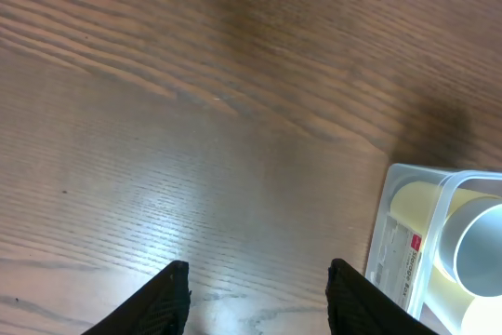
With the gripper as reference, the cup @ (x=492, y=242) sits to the right.
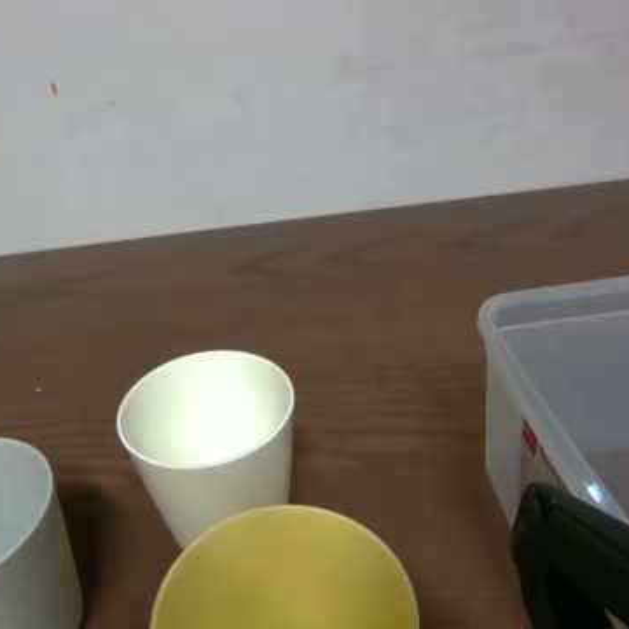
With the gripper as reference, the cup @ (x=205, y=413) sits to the left.
